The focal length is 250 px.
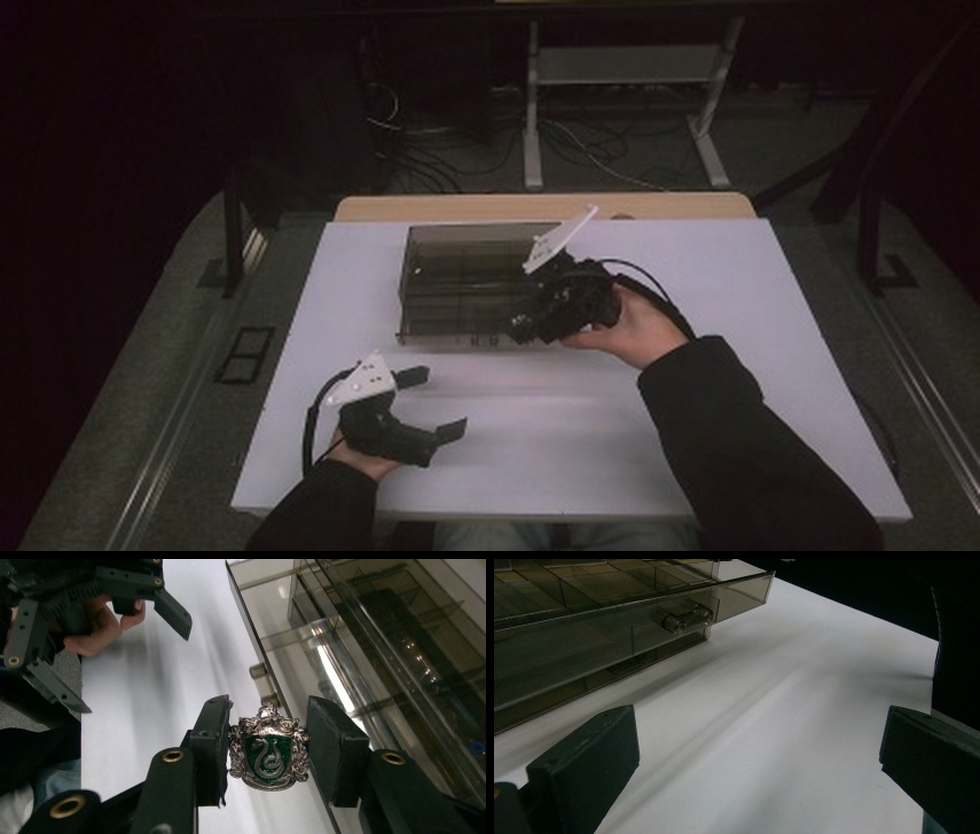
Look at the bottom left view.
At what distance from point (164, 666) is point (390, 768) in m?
0.264

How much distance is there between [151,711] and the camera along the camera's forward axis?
0.872 feet

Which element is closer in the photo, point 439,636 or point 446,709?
point 446,709

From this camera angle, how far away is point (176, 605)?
0.201m

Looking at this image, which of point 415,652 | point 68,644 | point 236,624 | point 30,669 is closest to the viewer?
point 30,669

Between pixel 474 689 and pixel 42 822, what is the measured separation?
0.321 meters

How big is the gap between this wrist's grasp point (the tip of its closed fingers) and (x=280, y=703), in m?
0.052

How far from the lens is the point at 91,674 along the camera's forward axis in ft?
0.956

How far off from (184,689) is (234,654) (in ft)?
0.229

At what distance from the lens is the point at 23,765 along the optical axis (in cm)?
34.0

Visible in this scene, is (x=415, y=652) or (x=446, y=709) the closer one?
(x=446, y=709)

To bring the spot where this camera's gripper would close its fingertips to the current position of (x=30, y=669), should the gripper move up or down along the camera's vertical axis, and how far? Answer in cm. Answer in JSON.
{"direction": "up", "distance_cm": 2.6}

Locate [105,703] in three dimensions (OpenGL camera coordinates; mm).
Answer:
(-150, -6, -274)

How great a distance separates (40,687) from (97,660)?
153 mm

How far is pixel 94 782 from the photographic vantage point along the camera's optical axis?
0.786 ft

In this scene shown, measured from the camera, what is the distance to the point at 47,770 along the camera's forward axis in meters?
0.357

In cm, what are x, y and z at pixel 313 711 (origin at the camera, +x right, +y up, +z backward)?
(2.7, -0.5, -9.3)

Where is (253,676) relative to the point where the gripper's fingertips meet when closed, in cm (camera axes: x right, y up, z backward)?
(-0.1, 2.3, -6.1)

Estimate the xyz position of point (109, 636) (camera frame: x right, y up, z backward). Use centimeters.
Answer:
(-13.2, 6.1, -24.7)

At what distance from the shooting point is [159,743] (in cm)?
25.0

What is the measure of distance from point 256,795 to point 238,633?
0.182 meters

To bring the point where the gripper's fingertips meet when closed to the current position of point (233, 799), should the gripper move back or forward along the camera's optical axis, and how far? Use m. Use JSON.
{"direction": "forward", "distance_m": 0.111}

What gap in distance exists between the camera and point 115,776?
0.240 m

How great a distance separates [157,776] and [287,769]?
0.044 m

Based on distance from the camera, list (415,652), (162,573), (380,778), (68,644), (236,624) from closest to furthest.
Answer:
1. (380,778)
2. (162,573)
3. (68,644)
4. (415,652)
5. (236,624)

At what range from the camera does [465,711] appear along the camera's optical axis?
22.8 centimetres
